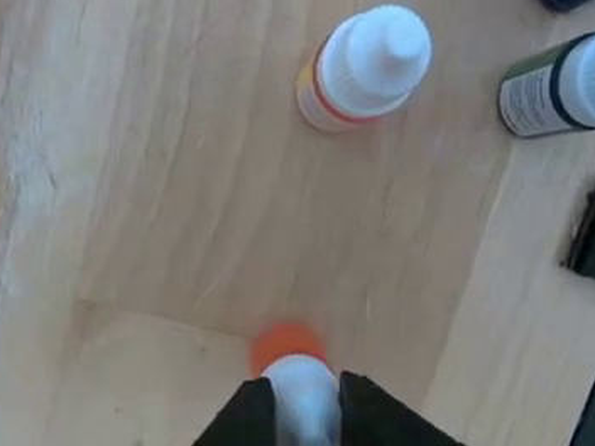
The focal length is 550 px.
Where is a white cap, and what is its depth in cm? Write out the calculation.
Location: (377, 48)
Edge pixels: (353, 17), (398, 106)
Size in pixels = sqrt((398 - 353)^2 + (106 - 17)^2) = 100 px
Actual size: about 1.5 cm
Depth = focal length * actual size / size in pixels = 550 * 1.5 / 100 = 8.2 cm
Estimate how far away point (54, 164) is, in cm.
12.6
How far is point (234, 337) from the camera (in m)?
0.14
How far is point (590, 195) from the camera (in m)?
0.13
